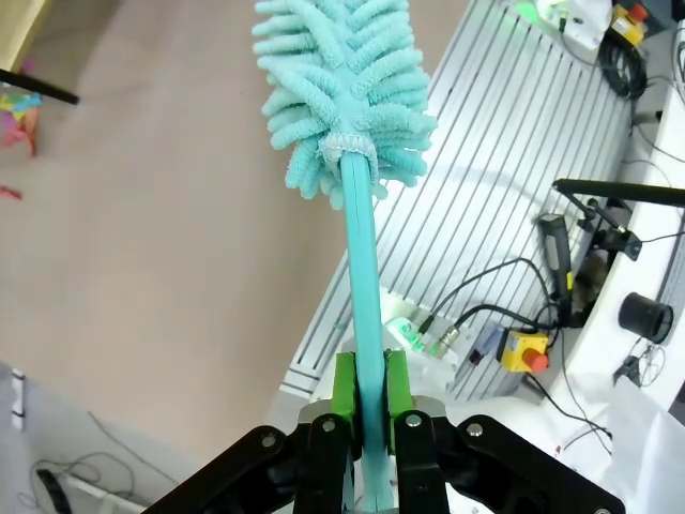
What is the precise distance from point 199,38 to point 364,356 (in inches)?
17.23

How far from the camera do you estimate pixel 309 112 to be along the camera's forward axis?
131mm

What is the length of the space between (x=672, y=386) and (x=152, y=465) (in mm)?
1996

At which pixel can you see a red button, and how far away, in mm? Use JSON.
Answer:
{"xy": [538, 362], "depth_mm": 644}

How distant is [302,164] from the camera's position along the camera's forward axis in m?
0.14

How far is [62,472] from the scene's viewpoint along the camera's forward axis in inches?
54.03

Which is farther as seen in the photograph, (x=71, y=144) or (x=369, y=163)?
(x=71, y=144)

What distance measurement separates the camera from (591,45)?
0.61 meters

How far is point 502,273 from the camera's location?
0.69 meters

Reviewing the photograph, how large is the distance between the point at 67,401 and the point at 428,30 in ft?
2.39

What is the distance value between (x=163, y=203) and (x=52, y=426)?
1679mm

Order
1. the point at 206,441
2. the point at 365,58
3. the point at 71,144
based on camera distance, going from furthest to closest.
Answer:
the point at 206,441
the point at 71,144
the point at 365,58

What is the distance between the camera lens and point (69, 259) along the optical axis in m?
0.41

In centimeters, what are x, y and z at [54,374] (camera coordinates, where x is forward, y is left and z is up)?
(43.6, 42.6, -16.2)

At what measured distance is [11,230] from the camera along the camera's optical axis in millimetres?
384

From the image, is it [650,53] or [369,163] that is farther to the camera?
[650,53]

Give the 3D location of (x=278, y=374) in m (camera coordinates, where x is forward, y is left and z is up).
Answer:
(0.502, 0.091, -0.149)

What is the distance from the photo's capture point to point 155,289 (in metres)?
0.45
